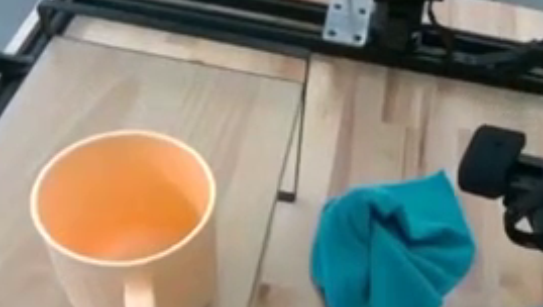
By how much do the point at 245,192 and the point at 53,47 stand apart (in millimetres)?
204

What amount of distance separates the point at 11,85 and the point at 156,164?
1.165ft

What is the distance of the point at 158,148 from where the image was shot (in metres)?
0.396

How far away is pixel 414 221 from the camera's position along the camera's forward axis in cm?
61.4

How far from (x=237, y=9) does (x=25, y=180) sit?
0.420m

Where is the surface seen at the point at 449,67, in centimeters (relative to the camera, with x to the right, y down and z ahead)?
(21.7, -10.6, 78.8)

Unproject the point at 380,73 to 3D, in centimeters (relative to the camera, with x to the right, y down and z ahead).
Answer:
(13.4, -9.6, 79.9)

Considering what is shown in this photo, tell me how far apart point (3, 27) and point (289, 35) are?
1451 millimetres

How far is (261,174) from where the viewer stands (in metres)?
0.504

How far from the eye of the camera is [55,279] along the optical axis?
448 millimetres

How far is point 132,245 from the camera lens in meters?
0.435

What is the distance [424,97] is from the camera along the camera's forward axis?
2.537 feet

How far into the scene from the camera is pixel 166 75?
1.835 feet

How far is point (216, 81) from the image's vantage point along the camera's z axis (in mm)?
556

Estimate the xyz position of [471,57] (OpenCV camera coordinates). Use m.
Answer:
(0.243, -0.118, 0.784)

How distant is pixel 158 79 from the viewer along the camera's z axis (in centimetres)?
55.6

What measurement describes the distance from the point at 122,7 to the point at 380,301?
1.535ft

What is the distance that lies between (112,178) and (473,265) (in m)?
0.375
